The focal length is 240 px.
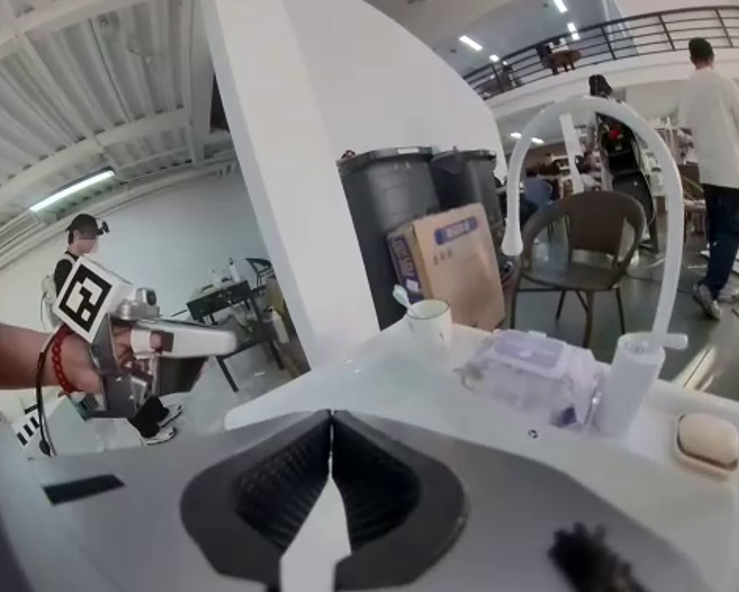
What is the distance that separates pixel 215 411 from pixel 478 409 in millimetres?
1947

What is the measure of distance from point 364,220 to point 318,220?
1.411 ft

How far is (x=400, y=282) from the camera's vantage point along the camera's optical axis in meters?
1.04

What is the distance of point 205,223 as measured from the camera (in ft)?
10.26

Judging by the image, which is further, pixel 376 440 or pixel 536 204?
pixel 536 204

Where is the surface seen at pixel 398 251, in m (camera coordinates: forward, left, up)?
(0.974, -0.122, 0.184)

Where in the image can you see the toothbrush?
(406, 298)

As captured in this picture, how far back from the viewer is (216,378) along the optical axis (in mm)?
1935

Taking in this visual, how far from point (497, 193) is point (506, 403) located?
1.85 meters

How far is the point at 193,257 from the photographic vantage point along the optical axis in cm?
305.8

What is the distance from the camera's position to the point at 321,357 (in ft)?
2.38

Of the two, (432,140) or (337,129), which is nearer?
(337,129)

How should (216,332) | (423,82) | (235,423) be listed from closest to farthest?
(216,332)
(235,423)
(423,82)

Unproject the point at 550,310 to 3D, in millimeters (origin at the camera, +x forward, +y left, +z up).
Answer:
(1333, -1139, -94)

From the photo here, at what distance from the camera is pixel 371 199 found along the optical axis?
1006mm

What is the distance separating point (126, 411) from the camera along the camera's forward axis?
149 millimetres

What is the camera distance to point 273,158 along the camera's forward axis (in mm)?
548

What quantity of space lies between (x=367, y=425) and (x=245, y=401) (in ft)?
6.30
